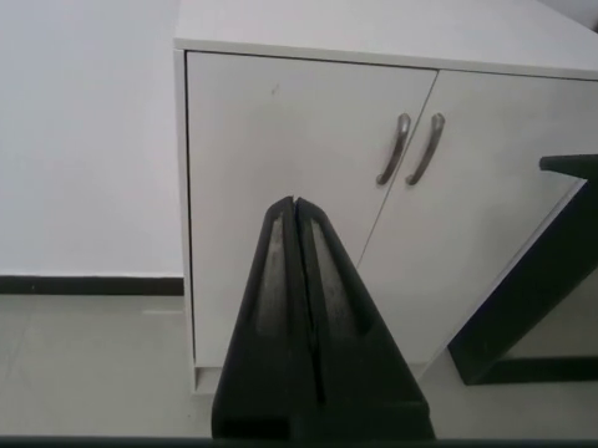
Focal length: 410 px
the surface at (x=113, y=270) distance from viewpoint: 893 mm
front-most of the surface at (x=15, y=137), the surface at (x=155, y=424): The surface at (x=15, y=137)
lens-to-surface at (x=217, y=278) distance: 534 mm
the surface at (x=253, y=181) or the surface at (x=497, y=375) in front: The surface at (x=253, y=181)
